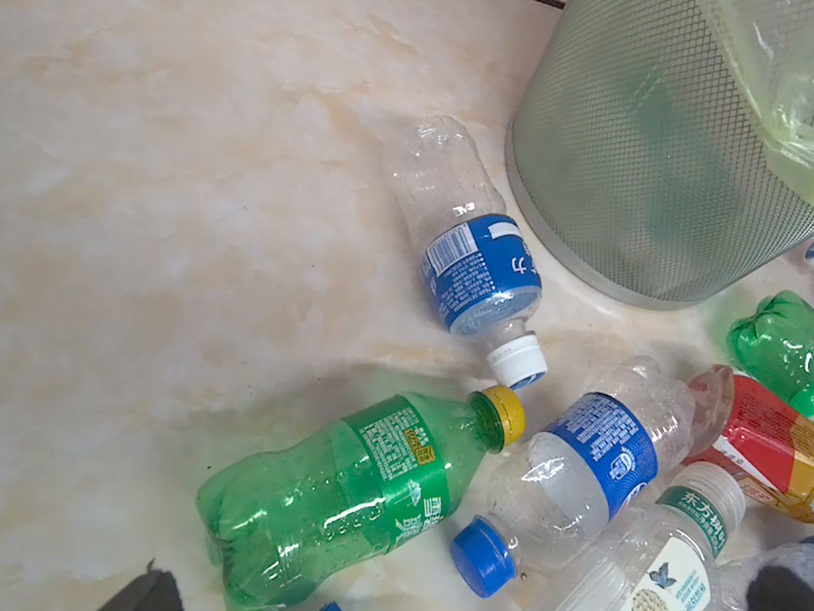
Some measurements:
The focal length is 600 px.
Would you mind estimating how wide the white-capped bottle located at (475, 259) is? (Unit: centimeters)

Approx. 6.1 cm

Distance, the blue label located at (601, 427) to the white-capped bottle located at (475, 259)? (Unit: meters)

Approx. 0.108 m

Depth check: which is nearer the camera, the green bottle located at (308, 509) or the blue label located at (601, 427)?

The green bottle

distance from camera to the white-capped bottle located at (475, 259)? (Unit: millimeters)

Approx. 337 mm

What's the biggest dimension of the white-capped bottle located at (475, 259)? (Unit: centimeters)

Approx. 16.7 cm

